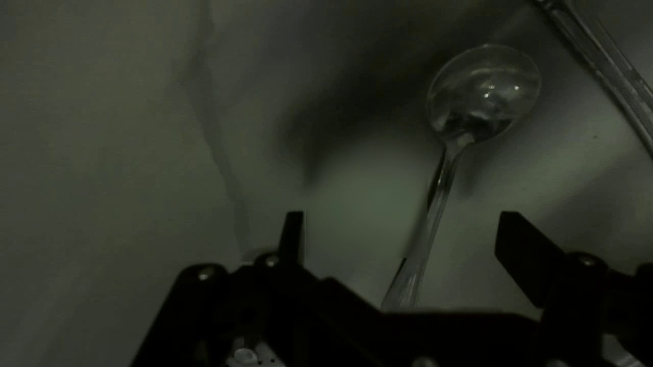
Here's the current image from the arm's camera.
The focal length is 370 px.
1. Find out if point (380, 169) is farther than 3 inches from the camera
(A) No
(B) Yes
(B) Yes
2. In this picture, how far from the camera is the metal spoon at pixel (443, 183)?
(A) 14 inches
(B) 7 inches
(B) 7 inches
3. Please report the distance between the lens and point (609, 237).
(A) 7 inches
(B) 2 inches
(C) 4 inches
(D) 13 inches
(A) 7 inches
